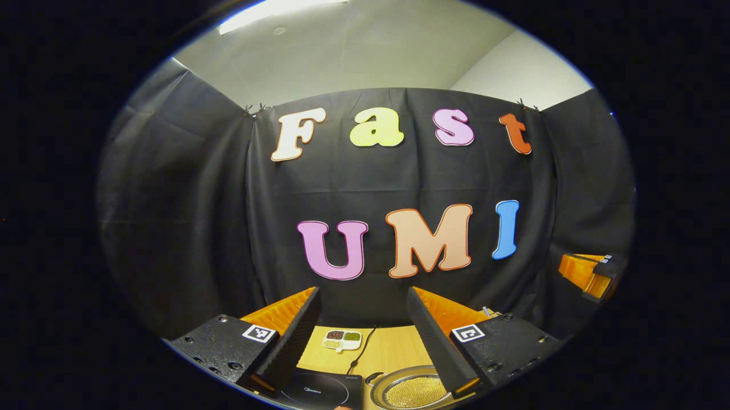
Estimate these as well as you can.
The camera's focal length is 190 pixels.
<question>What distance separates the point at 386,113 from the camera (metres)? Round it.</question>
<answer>0.75</answer>
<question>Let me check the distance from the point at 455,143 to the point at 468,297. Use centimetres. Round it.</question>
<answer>80</answer>
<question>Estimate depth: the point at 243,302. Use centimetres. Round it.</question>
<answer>59</answer>
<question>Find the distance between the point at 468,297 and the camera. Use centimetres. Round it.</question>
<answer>63</answer>
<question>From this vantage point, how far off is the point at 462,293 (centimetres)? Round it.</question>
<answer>64</answer>
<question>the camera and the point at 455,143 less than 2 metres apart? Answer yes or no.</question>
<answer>Yes.</answer>
